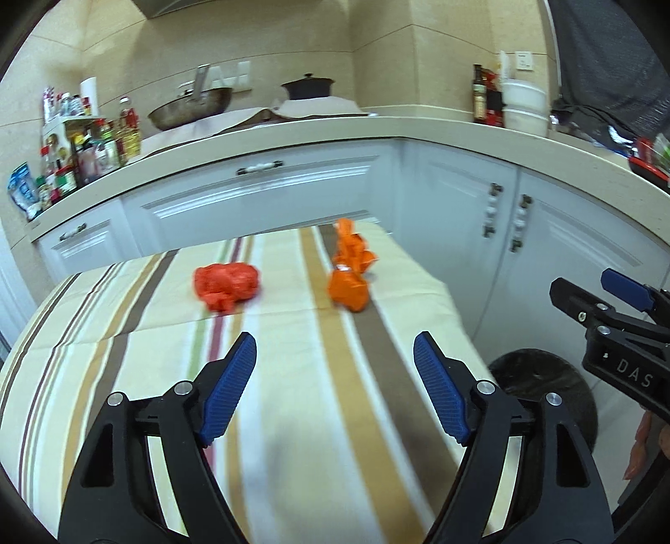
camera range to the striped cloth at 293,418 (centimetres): 16.1
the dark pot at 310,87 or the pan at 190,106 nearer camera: pan
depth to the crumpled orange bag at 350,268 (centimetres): 24.7
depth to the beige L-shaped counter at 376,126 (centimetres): 61.5
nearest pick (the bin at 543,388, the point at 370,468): point at 370,468
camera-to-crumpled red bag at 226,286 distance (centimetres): 25.3
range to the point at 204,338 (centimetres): 22.8
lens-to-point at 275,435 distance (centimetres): 14.9
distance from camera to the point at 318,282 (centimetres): 29.8
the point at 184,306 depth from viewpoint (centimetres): 27.1
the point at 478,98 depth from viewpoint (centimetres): 63.9
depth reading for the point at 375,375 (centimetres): 18.8
